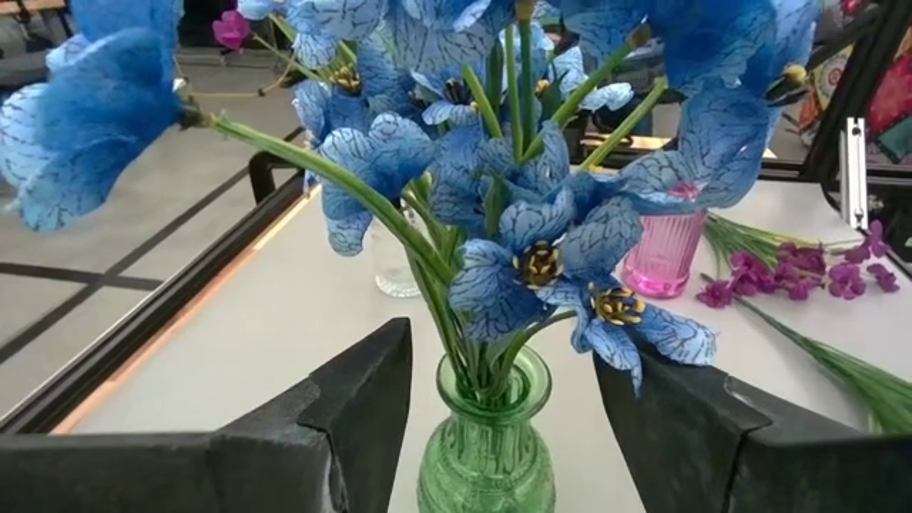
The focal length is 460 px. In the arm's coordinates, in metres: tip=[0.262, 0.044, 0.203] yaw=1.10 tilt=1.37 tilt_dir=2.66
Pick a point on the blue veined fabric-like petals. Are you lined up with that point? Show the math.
Blue veined fabric-like petals: pixel (530, 244)
Where the gripper would land if it went straight down: (503, 341)
Error right in the picture ~ 0.003 m
Error up in the picture ~ -0.002 m
Picture right, in the arm's axes = (cos(yaw), sin(yaw)) = (cos(1.10), sin(1.10)) = (0.454, 0.891)
Picture up, in the arm's axes = (-sin(yaw), cos(yaw)) = (-0.891, 0.454)
Move = error right * picture right + error up * picture up = 0.003 * (0.454, 0.891) + (-0.002) * (-0.891, 0.454) = (0.003, 0.002) m
Target = tip + move = (0.262, 0.044) + (0.003, 0.002) = (0.265, 0.046) m
Distance to move = sqrt(0.003**2 + 0.002**2) = 0.004 m
Lined up (within 0.02 m)? 0.004 < 0.02, so yes
